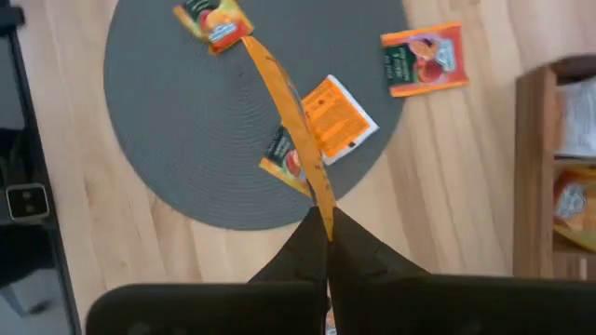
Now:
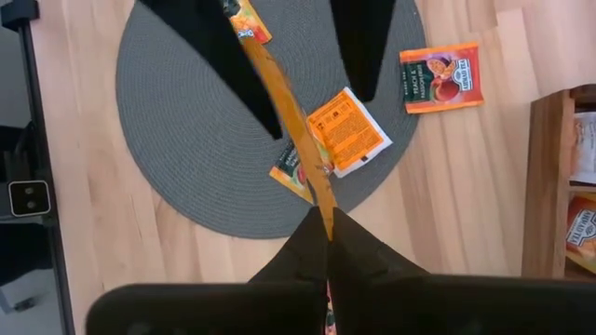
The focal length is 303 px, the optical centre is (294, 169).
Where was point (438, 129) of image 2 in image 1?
[424, 112]
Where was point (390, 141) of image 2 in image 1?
[377, 126]
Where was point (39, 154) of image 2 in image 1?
[35, 159]
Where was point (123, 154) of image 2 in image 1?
[116, 154]
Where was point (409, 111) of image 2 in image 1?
[394, 94]
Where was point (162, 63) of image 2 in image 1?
[148, 62]
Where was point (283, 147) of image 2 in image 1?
[271, 138]
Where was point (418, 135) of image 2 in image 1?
[404, 118]
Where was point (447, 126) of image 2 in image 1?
[433, 107]
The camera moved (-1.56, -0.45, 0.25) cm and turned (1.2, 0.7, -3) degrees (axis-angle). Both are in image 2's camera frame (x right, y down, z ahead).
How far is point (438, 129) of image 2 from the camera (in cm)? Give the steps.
Match in image 1: (424, 112)
Lens distortion: small
With the camera's turn undone = (424, 112) rotated by (-1.2, -0.7, 3) degrees = (422, 126)
Shift in x = 422 - 438 = -16 px
Pixels from centre = 422 - 294 = 128 px
Depth = (focal length * move right - pixels from centre * move ahead) / shift = (303 * (-1.56) - 128 * 0.25) / (-16) = (-472.68 - 32) / (-16) = -504.68 / (-16) = 31.5 cm
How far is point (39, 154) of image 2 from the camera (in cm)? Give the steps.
Match in image 1: (35, 159)
Lens distortion: small
With the camera's turn undone = (35, 159) rotated by (-1.2, -0.7, 3) degrees = (30, 152)
Shift in x = 30 - 39 = -9 px, too small to triangulate
Depth ~ 40.6 cm
